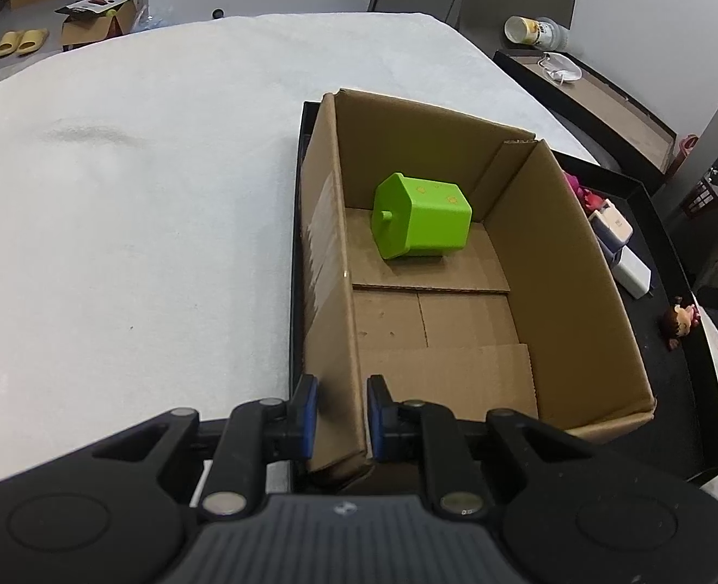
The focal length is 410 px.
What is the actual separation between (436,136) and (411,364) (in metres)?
0.143

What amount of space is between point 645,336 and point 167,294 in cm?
42.0

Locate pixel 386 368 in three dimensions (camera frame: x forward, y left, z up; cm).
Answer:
(22.7, -1.6, -4.3)

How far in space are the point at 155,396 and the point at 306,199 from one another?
143 millimetres

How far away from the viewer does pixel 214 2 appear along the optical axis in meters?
1.143

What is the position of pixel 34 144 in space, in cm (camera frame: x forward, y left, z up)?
(28.1, 31.7, 14.4)

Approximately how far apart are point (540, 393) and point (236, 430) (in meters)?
0.216

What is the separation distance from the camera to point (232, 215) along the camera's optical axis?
0.933 ft

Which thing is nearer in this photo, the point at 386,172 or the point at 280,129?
the point at 386,172

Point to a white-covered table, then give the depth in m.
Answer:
[103, 252], 0.244 m

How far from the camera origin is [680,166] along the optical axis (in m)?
0.468

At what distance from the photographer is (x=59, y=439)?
173 mm

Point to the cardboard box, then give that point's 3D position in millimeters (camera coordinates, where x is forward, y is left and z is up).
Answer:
(555, 230), at (238, -127, 39)

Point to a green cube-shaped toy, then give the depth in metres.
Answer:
(424, 225), 0.245 metres

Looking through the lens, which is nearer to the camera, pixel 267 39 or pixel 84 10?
pixel 267 39

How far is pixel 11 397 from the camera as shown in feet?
0.574

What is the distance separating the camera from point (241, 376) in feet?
0.729

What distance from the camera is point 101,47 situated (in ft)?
1.244

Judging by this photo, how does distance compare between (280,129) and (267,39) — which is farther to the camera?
(267,39)

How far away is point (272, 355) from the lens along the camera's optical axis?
234 mm
